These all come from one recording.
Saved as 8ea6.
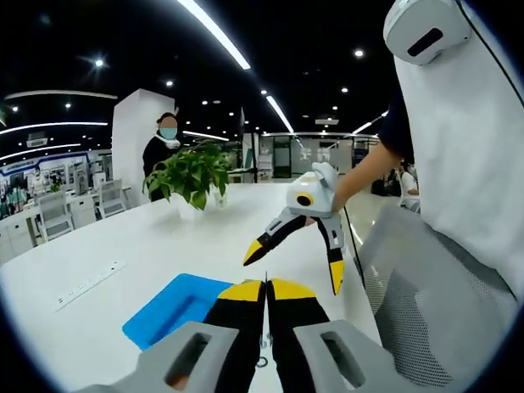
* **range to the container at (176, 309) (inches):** 9.3
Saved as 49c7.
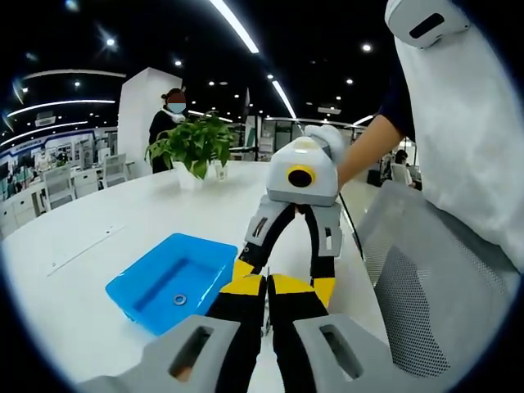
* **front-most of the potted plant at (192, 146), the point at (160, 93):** potted plant at (192, 146)
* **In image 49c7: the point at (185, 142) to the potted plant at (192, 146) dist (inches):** 1.5
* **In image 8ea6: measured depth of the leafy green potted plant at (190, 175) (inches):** 25.7
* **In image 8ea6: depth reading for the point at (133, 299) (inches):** 9.5
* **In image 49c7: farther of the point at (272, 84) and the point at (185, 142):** point at (272, 84)
